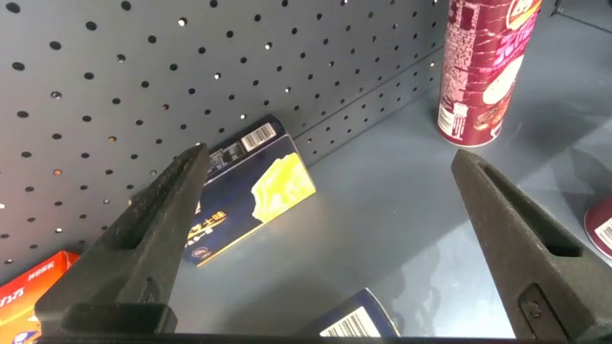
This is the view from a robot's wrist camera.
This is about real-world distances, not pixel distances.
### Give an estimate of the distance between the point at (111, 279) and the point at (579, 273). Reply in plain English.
Taking depth into account, the point at (111, 279) and the point at (579, 273) are 10.7 cm apart.

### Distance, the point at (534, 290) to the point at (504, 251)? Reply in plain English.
The estimated distance from the point at (504, 251) to the point at (534, 290) is 1.4 cm.

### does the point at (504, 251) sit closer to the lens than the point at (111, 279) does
no

